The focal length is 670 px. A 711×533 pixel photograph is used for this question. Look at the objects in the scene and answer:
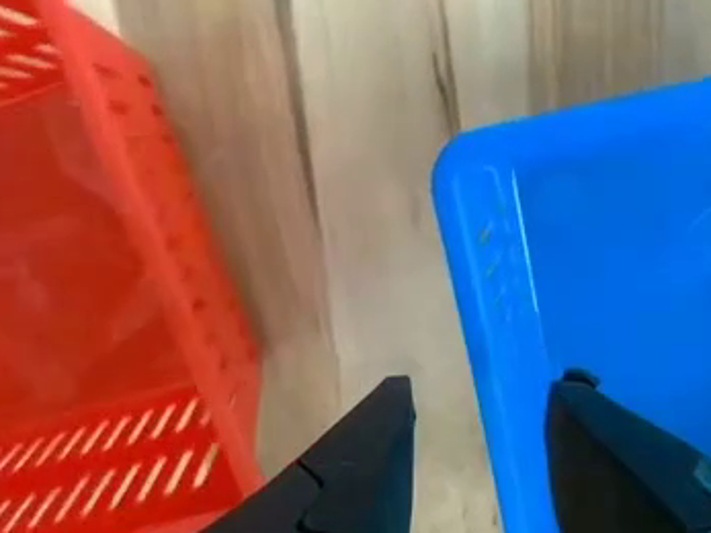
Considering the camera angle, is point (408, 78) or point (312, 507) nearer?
point (312, 507)

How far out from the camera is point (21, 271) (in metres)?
0.190

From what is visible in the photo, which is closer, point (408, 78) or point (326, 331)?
point (408, 78)

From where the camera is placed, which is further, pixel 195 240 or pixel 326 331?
pixel 326 331

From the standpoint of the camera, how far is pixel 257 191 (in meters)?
0.178

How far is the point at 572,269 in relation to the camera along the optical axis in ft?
0.557

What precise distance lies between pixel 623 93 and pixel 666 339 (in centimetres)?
6.6

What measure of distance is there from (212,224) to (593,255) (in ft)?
0.330

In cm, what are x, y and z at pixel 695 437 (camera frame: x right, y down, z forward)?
(9.6, 4.8, 17.7)

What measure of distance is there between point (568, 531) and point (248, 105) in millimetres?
126

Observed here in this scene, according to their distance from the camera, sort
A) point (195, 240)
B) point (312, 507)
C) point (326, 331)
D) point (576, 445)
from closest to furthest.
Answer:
1. point (312, 507)
2. point (576, 445)
3. point (195, 240)
4. point (326, 331)

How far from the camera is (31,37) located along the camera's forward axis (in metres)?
0.143

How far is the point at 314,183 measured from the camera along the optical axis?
17.5 cm

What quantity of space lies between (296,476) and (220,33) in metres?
0.128

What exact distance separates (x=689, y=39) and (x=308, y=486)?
0.466 feet

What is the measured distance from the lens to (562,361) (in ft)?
0.581

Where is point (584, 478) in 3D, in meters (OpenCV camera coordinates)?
(0.030, 0.027, 0.083)

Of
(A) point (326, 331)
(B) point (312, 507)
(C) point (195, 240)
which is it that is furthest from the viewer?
(A) point (326, 331)

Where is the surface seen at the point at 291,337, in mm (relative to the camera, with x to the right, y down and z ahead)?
(-17, 20, 188)

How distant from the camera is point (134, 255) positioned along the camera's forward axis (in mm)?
184

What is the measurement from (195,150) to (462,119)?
0.069 metres

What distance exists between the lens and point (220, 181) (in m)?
0.178

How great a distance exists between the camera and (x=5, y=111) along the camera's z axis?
7.04 inches
